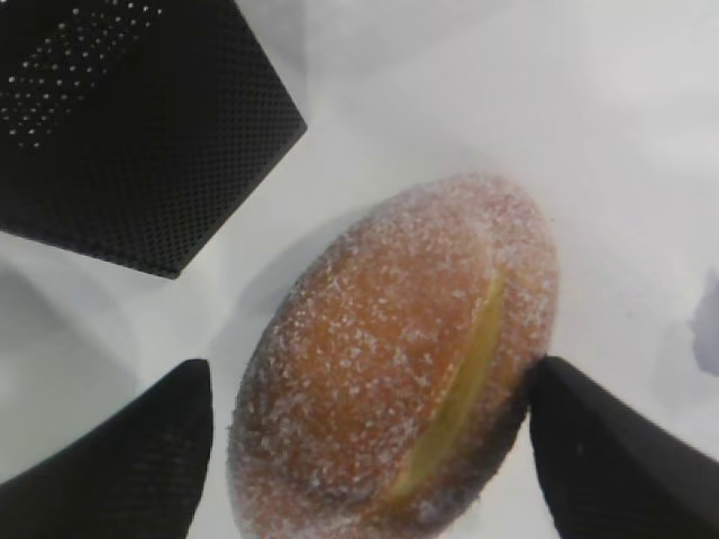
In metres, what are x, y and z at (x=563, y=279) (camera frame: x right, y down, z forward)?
(0.062, 0.009, 0.168)

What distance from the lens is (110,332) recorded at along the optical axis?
0.614 feet

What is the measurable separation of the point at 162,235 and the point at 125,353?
4.7 centimetres

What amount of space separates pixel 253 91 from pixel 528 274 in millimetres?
89

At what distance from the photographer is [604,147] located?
0.174 meters

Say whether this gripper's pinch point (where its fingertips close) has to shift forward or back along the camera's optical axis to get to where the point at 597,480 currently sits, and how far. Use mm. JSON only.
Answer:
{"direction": "back", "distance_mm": 30}

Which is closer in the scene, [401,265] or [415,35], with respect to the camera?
[401,265]

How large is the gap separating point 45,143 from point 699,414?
0.177 meters

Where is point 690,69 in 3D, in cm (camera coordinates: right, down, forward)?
(10.4, -5.7, 17.5)

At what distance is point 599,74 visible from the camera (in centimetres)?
17.9

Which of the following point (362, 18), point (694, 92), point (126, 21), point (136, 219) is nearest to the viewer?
point (126, 21)

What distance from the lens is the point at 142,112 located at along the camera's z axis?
0.410 ft

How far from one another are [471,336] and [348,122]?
0.328 feet

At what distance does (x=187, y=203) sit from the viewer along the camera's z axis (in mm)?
165

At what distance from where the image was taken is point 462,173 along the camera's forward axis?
17.9 cm

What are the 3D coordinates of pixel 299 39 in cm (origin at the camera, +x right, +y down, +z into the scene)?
(-2.2, -7.5, 19.7)

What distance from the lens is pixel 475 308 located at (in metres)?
0.115

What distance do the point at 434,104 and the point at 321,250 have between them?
6.2cm

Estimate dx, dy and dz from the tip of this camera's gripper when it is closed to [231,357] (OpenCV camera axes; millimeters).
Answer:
(-44, 3, 59)

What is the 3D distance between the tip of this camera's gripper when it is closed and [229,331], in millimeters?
76

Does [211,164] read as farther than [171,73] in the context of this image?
Yes

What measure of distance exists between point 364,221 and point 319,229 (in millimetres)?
56

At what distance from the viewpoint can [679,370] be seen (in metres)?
0.159

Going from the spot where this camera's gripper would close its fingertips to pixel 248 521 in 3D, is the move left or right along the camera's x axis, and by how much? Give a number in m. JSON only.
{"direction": "left", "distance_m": 0.027}

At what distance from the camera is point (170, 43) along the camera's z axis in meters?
0.117

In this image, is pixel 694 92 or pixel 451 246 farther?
pixel 694 92

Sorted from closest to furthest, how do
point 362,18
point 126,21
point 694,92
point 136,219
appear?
point 126,21, point 136,219, point 694,92, point 362,18
